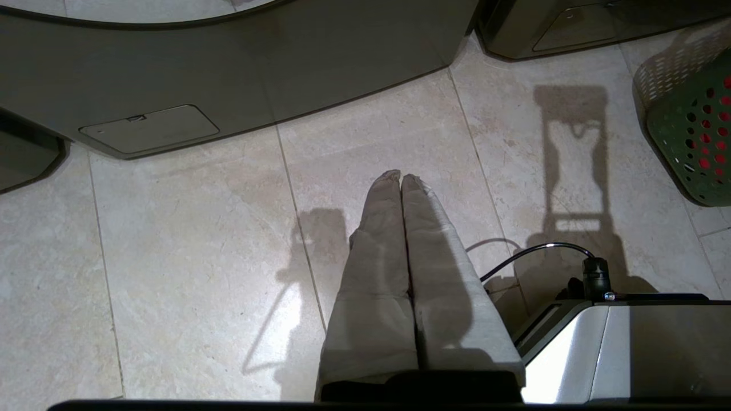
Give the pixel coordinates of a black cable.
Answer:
(531,250)

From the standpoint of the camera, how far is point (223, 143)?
66.0cm

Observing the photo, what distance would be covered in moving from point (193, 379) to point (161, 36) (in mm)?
504

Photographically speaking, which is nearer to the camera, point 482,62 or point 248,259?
point 248,259

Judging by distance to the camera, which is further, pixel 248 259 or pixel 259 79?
pixel 248 259

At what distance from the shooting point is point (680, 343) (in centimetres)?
37.6

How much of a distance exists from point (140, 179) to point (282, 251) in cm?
28.0

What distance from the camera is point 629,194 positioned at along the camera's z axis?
0.661 metres

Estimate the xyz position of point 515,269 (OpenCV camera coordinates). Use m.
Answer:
(0.250, 0.107, 0.636)

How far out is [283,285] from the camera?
24.52 inches

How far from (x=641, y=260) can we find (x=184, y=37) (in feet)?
2.482

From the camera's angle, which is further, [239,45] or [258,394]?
[258,394]

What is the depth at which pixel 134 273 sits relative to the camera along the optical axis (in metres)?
0.621

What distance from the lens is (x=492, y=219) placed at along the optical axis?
64.9 cm

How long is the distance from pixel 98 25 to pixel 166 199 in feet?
1.150

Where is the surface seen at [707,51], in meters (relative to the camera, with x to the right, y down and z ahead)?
(0.640, -0.292, 0.712)

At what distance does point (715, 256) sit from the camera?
0.644 meters

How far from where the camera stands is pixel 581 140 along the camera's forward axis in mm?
677
